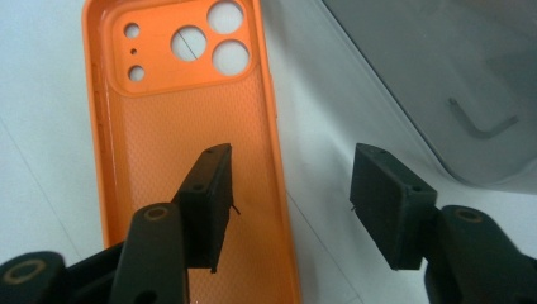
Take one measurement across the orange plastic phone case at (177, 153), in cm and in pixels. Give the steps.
Real size ≈ 7.6 cm
Edge pixels: (96, 162), (278, 142)
Apparent size = √((278 - 96)² + (162 - 142)²) = 183 px
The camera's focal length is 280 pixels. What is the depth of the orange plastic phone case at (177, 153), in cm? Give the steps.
Depth = focal length · real size / apparent size = 280 · 7.6 / 183 = 11.6 cm
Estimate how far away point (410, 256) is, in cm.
7.3
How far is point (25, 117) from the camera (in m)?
0.129
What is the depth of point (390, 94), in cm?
12.0
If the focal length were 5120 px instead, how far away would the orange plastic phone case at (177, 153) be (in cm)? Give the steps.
Depth = focal length · real size / apparent size = 5120 · 7.6 / 183 = 212.6 cm
